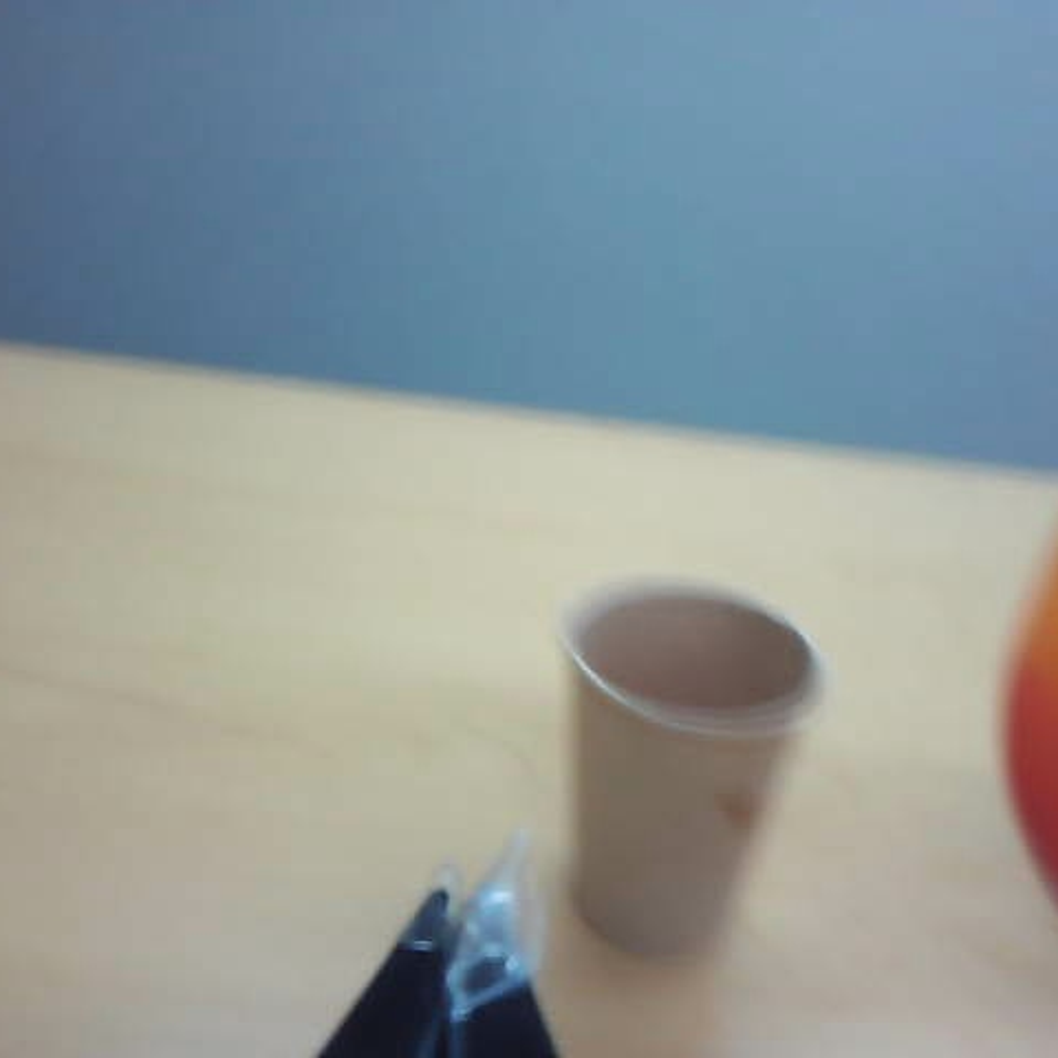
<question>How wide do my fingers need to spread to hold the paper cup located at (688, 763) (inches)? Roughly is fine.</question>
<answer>That'd be about 2 inches.</answer>
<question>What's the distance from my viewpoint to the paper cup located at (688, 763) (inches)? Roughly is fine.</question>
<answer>About 10 inches from the camera.</answer>
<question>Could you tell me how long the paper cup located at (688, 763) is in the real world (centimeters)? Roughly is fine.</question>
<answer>I'd put the paper cup located at (688, 763) at 11 centimeters.</answer>
